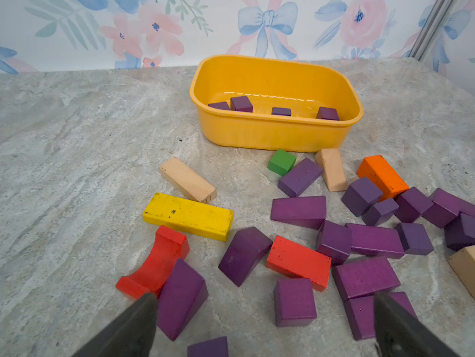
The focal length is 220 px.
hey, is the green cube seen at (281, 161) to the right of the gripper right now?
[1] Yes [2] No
[1] Yes
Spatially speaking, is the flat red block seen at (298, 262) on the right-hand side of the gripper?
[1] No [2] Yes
[2] Yes
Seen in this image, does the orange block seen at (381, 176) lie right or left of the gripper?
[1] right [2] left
[1] right
